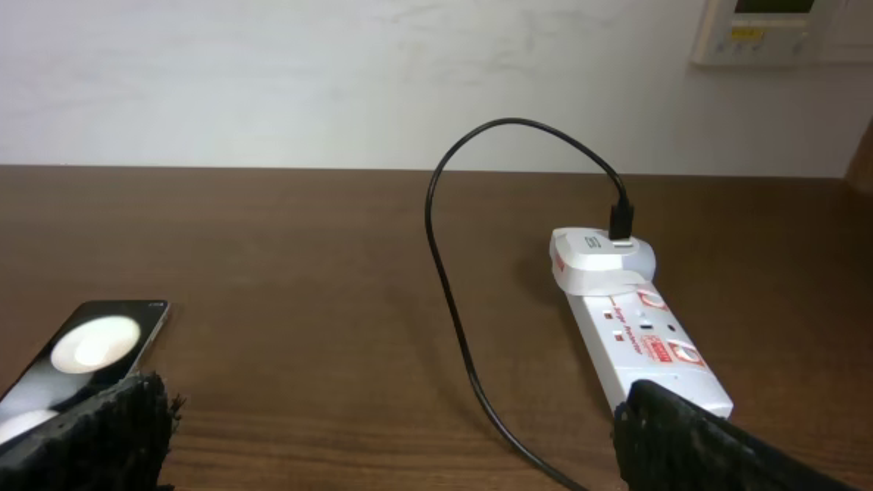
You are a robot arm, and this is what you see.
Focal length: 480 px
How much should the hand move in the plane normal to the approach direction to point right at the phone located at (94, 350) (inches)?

left 8.4 inches, down 5.8 inches

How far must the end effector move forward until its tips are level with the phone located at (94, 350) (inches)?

around 7.6 inches

